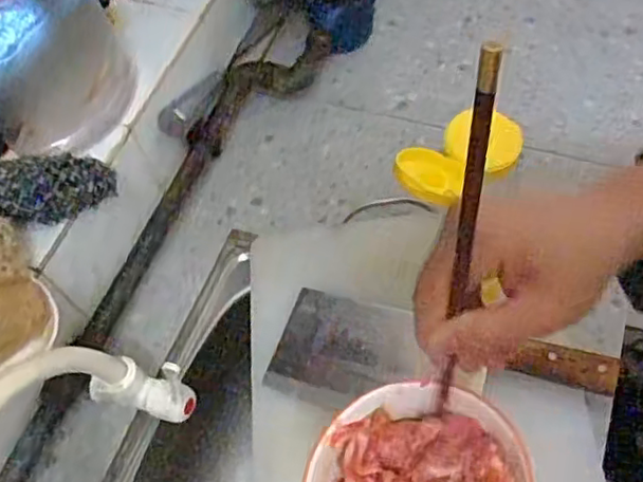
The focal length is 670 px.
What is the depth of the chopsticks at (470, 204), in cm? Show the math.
Opposite edges: (491, 40), (444, 408)
Actual size ≈ 16.5 cm
Size in pixels = √((491 − 444)² + (408 − 40)²) = 371 px
Distance = focal length × actual size / size in pixels = 670 × 16.5 / 371 = 29.8 cm
